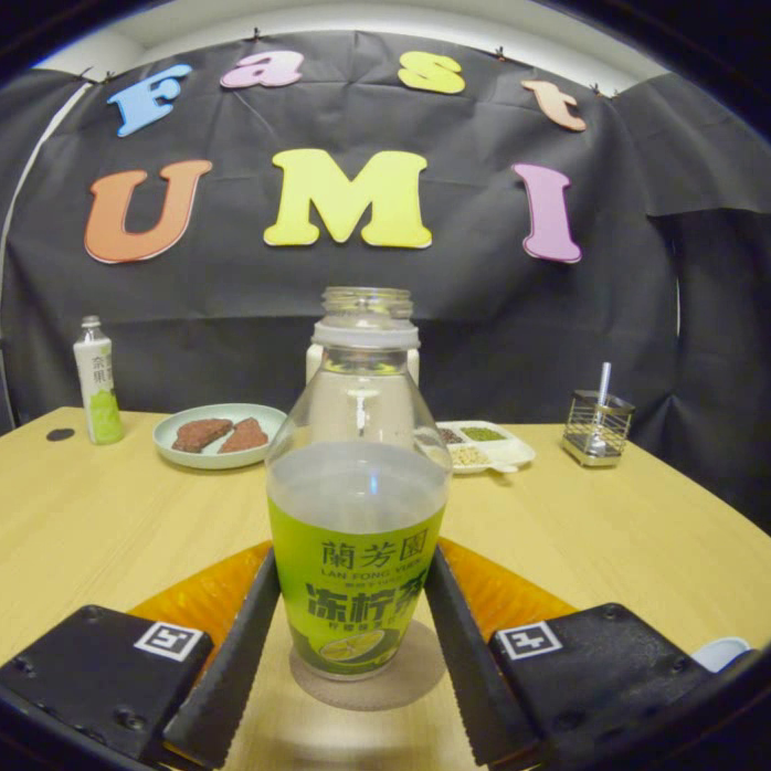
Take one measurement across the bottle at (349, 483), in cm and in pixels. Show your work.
Real span ≈ 5.6 cm
Endpoints: (267, 483), (447, 483)
Apparent span = 447 − 267 = 180 px
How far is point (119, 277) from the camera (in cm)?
56.8
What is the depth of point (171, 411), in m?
0.667
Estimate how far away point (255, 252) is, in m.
0.602
